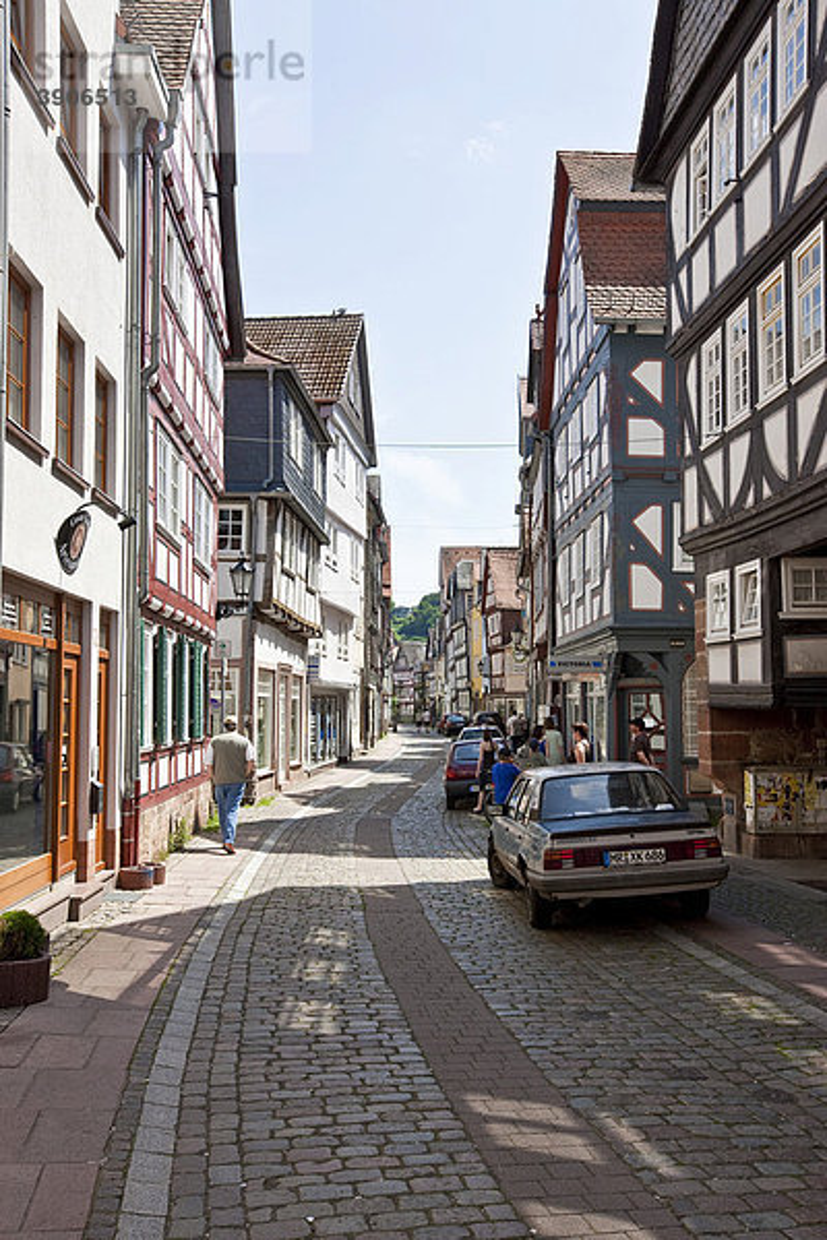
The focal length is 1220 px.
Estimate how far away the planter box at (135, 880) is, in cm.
1268.8
